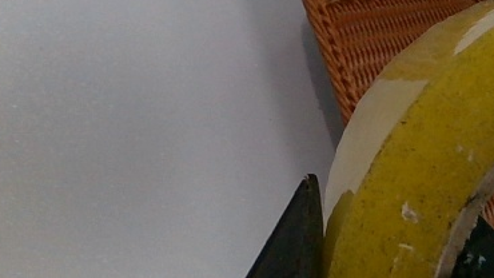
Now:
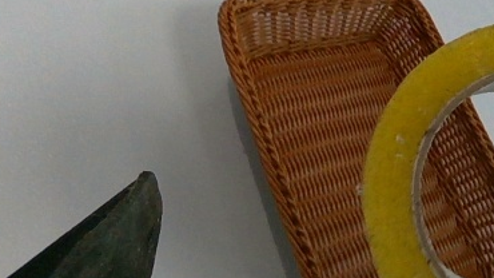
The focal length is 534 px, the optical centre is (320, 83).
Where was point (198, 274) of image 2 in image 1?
hidden
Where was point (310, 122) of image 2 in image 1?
hidden
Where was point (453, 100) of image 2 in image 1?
moved
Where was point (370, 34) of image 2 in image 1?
out of view
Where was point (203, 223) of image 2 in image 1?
[276, 186]
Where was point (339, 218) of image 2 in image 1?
hidden
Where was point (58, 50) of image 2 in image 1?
out of view
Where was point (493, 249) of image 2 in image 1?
out of view
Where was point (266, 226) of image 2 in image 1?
hidden
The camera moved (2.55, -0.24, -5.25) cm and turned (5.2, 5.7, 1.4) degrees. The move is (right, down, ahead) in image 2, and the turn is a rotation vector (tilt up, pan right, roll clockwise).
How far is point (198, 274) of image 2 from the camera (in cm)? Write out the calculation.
Same point in image 1: hidden, so can't triangulate
Depth by eye ≈ 39.9 cm
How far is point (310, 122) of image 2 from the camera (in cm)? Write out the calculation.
Same point in image 1: hidden, so can't triangulate
Depth by eye ≈ 49.9 cm
